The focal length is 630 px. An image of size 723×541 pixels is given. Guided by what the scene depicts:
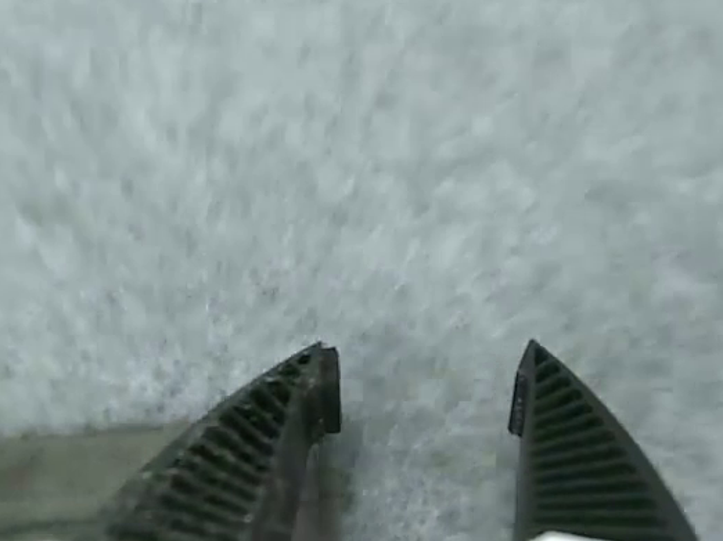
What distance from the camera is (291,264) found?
147 millimetres

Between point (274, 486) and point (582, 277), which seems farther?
point (582, 277)

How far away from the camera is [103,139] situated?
0.480 feet

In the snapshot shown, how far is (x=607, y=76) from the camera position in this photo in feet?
0.547

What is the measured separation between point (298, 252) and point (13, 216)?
6.3cm

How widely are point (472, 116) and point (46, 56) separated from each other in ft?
0.334

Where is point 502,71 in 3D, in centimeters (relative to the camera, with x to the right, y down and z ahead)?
(3.6, -5.1, 16.3)

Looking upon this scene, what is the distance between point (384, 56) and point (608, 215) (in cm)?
7.0

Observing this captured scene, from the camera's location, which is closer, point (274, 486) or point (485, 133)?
point (274, 486)

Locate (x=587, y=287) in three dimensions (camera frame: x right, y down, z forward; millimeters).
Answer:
(57, 4, 157)

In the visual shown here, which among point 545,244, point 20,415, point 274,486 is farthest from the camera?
point 545,244

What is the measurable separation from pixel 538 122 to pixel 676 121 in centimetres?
3.9

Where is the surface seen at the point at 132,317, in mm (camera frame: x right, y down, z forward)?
(-51, 10, 141)

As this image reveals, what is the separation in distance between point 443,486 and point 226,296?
0.218ft

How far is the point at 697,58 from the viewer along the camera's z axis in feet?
0.563

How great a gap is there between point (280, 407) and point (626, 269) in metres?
0.098

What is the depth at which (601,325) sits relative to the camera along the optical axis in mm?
156

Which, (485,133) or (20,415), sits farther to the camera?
(485,133)

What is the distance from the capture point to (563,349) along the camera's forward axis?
15.4 cm

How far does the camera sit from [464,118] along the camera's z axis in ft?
0.522

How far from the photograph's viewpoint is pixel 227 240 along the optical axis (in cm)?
14.6

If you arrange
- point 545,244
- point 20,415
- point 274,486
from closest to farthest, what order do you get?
point 274,486 < point 20,415 < point 545,244

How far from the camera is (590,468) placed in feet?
0.307
